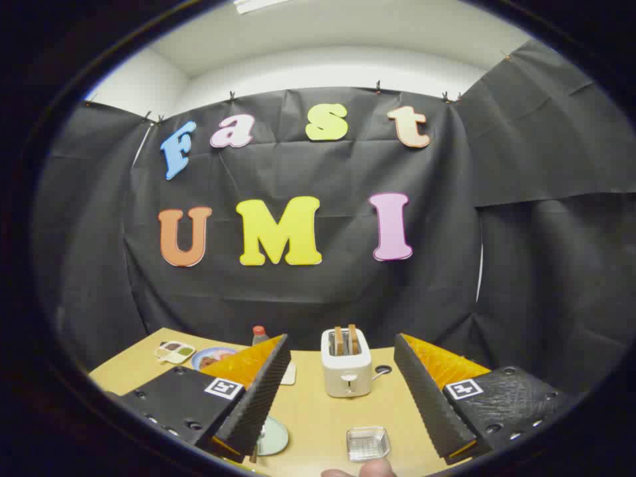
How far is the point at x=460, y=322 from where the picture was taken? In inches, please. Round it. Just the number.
28
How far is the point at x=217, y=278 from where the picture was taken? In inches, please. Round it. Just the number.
33
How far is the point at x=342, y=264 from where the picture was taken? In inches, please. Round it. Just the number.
32
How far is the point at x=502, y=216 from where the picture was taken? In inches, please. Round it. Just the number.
24
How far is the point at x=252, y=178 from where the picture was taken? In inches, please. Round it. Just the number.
34
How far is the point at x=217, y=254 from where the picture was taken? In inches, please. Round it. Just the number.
33
